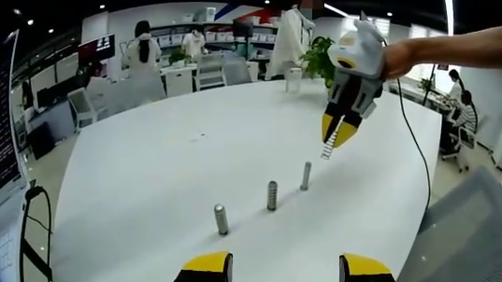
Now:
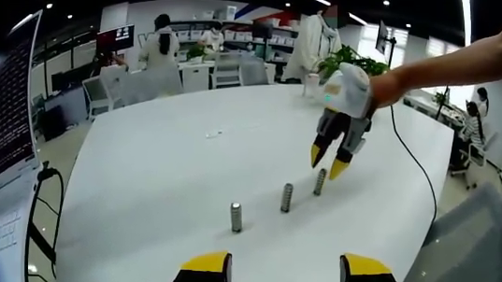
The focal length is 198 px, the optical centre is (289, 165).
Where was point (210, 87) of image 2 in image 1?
[194, 90]
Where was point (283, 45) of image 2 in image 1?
[265, 42]
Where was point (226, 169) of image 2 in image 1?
[211, 172]
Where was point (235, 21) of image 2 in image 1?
[215, 21]
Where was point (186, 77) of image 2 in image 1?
[169, 81]
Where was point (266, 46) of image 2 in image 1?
[248, 44]
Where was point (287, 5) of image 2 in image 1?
[266, 2]
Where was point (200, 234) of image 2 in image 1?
[189, 240]
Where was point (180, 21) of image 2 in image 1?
[160, 26]
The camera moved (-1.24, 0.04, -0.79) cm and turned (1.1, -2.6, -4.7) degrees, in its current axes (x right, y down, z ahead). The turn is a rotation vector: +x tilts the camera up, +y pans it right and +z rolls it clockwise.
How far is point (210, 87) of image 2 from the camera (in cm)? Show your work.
In image 1: (194, 90)
Lens distortion: too large to triangulate
Depth ~ 270.7 cm
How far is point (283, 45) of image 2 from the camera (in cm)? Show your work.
In image 1: (265, 42)
Lens distortion: too large to triangulate
Depth ~ 492.0 cm
